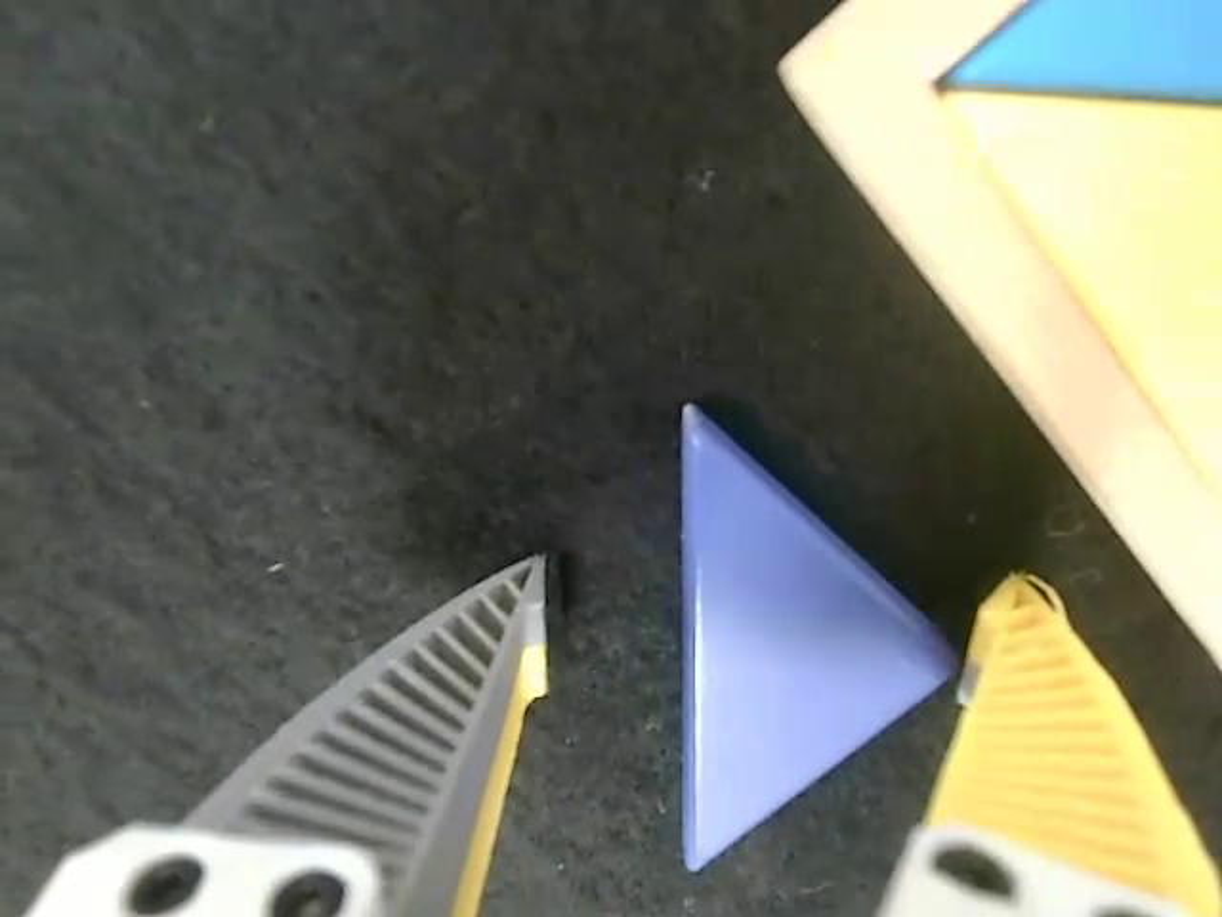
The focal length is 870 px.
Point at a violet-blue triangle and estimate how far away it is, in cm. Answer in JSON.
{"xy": [781, 640], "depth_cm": 10.3}
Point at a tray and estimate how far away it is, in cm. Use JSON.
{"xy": [995, 304], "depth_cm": 8.9}
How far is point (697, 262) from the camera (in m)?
0.089
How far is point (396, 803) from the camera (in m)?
0.082
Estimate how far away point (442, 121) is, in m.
0.085
